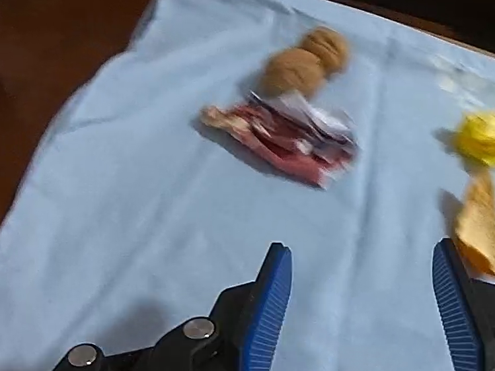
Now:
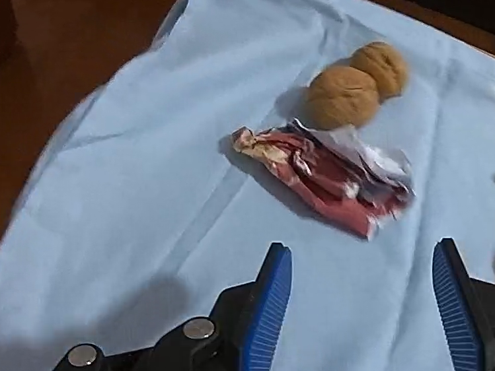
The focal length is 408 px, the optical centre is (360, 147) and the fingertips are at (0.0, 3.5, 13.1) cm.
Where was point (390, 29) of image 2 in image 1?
[334, 18]
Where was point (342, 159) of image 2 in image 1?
[293, 122]
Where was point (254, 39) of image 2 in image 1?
[215, 34]
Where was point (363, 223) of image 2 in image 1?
[317, 175]
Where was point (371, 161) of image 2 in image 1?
[317, 120]
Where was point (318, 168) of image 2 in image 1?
[275, 132]
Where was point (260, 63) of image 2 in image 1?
[221, 54]
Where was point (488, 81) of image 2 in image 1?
[426, 54]
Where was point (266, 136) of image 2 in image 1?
[229, 110]
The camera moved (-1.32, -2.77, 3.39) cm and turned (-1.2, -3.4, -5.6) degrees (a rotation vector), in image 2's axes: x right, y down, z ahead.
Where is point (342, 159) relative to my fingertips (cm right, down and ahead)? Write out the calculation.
Match in image 1: (293, 122)
Lens distortion: small
With the camera's turn undone = (293, 122) rotated by (1.2, 3.4, 5.6) degrees = (321, 108)
Parallax in y = 108 - 159 = -51 px
Pixels from centre = 108 - 147 = -39 px
Depth = (focal length * move down - pixels from centre * move ahead) / parallax = (408 * (-2.77) - (-39) * 3.39) / (-51) = (-1130.16 - (-132.21)) / (-51) = -997.95 / (-51) = 19.6 cm
Right of the camera = (x - centre x) * depth / focal length = (342 - 360) * 19.6 / 408 = -0.9 cm
Down from the camera = (y - centre y) * depth / focal length = (159 - 147) * 19.6 / 408 = 0.6 cm
From the fingertips = (right, down, depth) - fingertips = (-0.9, 0.6, 19.6) - (0.0, 3.5, 13.1) = (-0.9, -2.9, 6.5) cm
Between the fingers? no
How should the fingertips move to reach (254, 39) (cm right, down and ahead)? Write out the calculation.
Match in image 1: (215, 34)
Lens distortion: too large to triangulate
Estimated depth ≈ 24.0 cm
Right of the camera ≈ -6.6 cm
Down from the camera ≈ -6.7 cm
From the fingertips = (right, down, depth) - fingertips = (-6.6, -6.7, 24.0) - (0.0, 3.5, 13.1) = (-6.6, -10.2, 10.9) cm
Between the fingers? no
